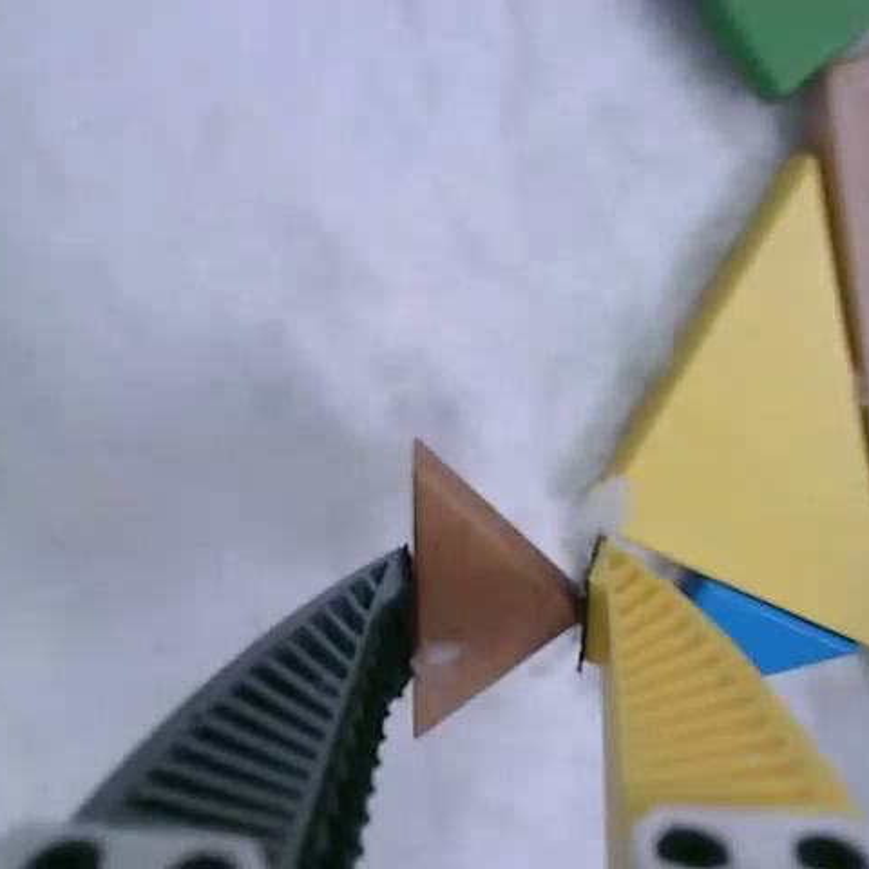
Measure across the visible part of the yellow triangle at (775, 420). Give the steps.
Physical size ≈ 4.1 cm
Edge pixels: (621, 449), (860, 405)
Apparent size = √((860 - 621)² + (449 - 405)²) = 243 px
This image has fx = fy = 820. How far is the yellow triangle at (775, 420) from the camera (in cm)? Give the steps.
Distance from the camera = focal length · physical size / apparent size = 820 · 4.1 / 243 = 13.8 cm
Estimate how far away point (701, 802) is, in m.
0.082
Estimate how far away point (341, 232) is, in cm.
13.9
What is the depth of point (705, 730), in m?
0.091
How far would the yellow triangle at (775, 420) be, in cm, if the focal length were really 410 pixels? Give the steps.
Distance from the camera = focal length · physical size / apparent size = 410 · 4.1 / 243 = 6.9 cm
